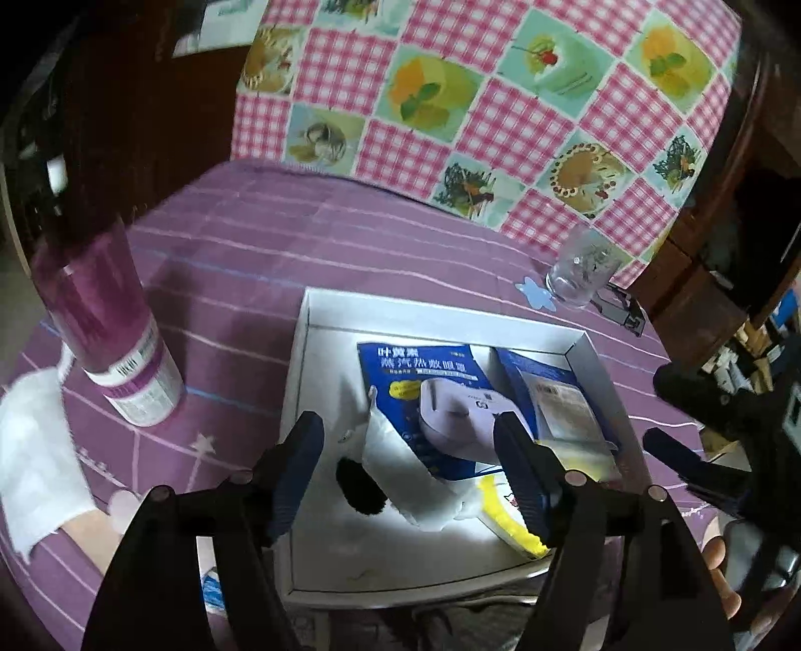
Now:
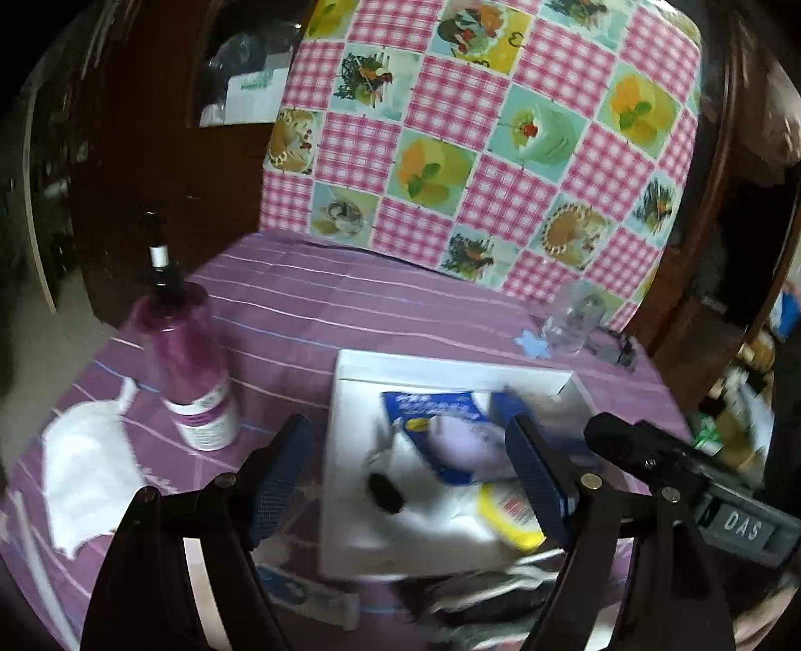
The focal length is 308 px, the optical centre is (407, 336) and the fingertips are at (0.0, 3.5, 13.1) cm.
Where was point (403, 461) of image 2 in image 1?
[384, 442]
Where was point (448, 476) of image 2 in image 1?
[444, 467]
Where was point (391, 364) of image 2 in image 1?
[370, 308]
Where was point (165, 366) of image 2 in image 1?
[69, 323]
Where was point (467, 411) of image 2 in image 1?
[464, 372]
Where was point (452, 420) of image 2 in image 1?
[448, 386]
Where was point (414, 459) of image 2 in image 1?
[399, 440]
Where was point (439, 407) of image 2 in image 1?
[429, 366]
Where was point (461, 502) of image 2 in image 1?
[461, 501]
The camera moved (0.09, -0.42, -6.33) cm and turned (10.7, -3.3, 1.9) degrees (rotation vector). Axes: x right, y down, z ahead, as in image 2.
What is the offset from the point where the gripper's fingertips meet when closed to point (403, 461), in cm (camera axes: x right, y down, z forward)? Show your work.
Match in image 1: (384, 442)
Lens distortion: small
Corrected for the turn = (384, 442) rotated by (-10.7, 3.3, -1.9) degrees = (405, 512)
Shift in y = 512 - 461 = 51 px
Pixels from centre = 512 - 336 = 176 px
Depth = (focal length * move down - pixels from centre * move ahead) / shift = (308 * (-0.42) - 176 * (-6.33)) / 51 = (-129.36 - (-1114.08)) / 51 = 984.72 / 51 = 19.3 cm
Right of the camera ≈ -0.3 cm
Down from the camera ≈ 8.3 cm
From the fingertips = (right, down, depth) - fingertips = (-0.3, 8.3, 19.3) - (0.0, 3.5, 13.1) = (-0.3, 4.8, 6.2) cm
Would the fingertips close on that exact spot? no
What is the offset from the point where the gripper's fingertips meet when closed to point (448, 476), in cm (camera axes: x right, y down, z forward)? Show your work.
Match in image 1: (444, 467)
Lens distortion: small
Corrected for the turn = (444, 467) rotated by (-10.7, 3.3, -1.9) degrees = (473, 542)
Shift in y = 542 - 476 = 66 px
Pixels from centre = 542 - 336 = 206 px
Depth = (focal length * move down - pixels from centre * move ahead) / shift = (308 * (-0.42) - 206 * (-6.33)) / 66 = (-129.36 - (-1303.98)) / 66 = 1174.62 / 66 = 17.8 cm
Right of the camera ≈ 2.6 cm
Down from the camera ≈ 8.8 cm
From the fingertips = (right, down, depth) - fingertips = (2.6, 8.8, 17.8) - (0.0, 3.5, 13.1) = (2.6, 5.3, 4.7) cm
Would the fingertips close on that exact spot? no
